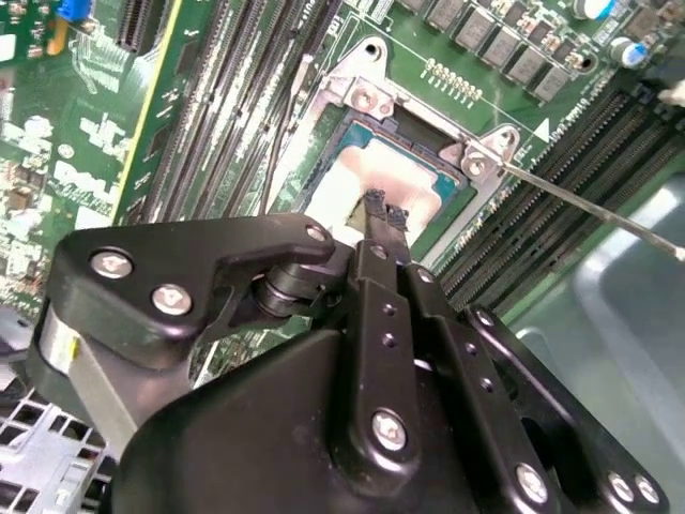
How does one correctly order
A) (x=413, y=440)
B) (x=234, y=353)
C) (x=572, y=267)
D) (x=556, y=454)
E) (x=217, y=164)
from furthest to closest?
(x=234, y=353), (x=572, y=267), (x=217, y=164), (x=556, y=454), (x=413, y=440)

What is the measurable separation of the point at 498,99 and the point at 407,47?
1.41 inches

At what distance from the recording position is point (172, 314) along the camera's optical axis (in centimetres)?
6.8

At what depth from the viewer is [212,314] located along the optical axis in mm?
96

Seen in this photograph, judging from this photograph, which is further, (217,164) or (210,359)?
(210,359)

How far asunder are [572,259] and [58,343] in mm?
180

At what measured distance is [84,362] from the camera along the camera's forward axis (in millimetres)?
68

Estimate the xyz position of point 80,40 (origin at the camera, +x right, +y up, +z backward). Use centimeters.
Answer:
(-8.5, 7.0, -13.8)

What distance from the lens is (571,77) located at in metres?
0.138

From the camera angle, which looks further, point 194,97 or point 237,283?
point 194,97

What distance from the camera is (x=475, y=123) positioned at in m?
0.148

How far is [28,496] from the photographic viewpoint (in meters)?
0.211

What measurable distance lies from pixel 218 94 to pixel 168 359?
4.08 inches

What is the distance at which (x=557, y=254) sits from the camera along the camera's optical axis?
0.173m

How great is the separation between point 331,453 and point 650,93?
0.139 m

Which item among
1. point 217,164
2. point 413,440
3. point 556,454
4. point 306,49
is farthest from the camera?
point 217,164

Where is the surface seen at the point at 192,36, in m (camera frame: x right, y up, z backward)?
(-0.043, 0.063, -0.121)

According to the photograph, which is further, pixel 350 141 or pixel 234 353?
pixel 234 353

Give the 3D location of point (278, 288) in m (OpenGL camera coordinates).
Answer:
(-0.016, -0.009, -0.108)

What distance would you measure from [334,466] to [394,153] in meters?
0.111

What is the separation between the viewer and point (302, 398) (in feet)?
0.226

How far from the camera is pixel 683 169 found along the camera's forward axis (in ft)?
0.509

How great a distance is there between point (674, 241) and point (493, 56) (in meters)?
0.094
